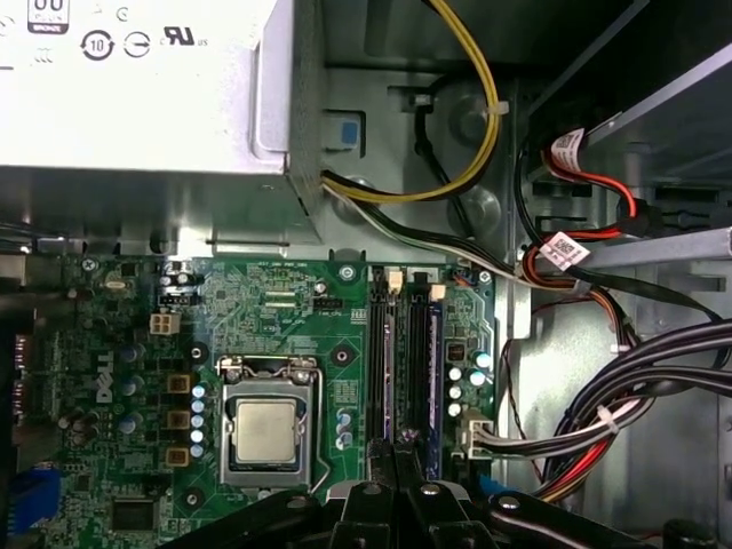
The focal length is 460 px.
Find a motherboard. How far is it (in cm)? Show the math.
Pixel: (217, 383)
Edge pixels: (47, 401), (493, 409)
Apparent size = sqrt((493 - 47)^2 + (409 - 401)^2) = 446 px
True size ≈ 23.2 cm
Depth = focal length * true size / apparent size = 460 * 23.2 / 446 = 23.9 cm
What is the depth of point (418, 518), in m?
0.10
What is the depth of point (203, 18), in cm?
9.6
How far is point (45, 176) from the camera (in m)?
0.10
